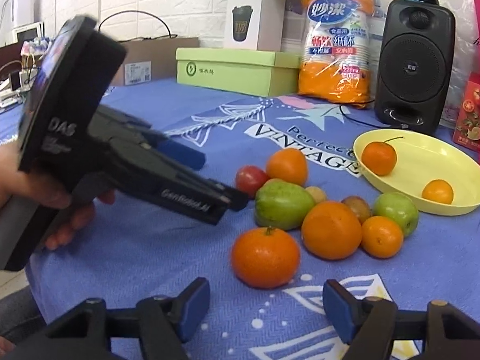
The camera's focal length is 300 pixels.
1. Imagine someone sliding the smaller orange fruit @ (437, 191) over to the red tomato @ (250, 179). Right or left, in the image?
left
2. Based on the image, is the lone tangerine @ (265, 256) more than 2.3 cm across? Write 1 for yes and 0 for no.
1
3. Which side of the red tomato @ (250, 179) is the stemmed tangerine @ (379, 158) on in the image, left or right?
right
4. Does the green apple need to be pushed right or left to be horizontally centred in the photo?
left
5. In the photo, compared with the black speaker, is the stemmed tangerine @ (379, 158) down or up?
down
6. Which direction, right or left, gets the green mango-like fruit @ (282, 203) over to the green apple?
right
